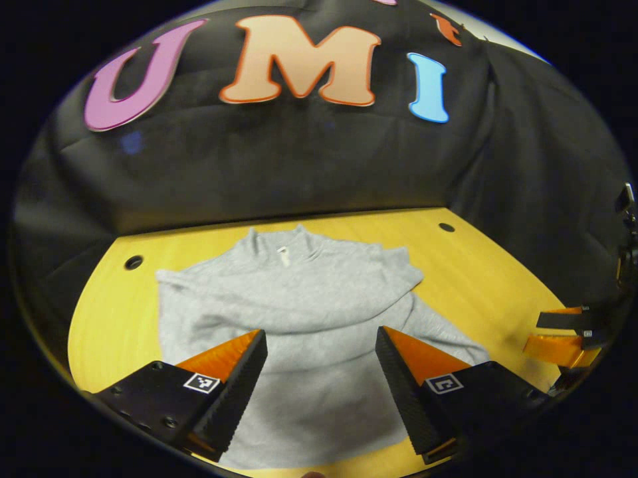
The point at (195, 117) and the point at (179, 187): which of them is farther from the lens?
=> the point at (179, 187)
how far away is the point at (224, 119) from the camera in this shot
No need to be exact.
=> 32 cm
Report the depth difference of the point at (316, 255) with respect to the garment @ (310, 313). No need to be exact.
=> 11 cm
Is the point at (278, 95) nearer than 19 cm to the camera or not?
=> nope
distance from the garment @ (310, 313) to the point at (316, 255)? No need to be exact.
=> 14 cm
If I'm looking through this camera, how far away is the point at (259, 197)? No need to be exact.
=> 46 cm
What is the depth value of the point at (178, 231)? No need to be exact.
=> 45 cm
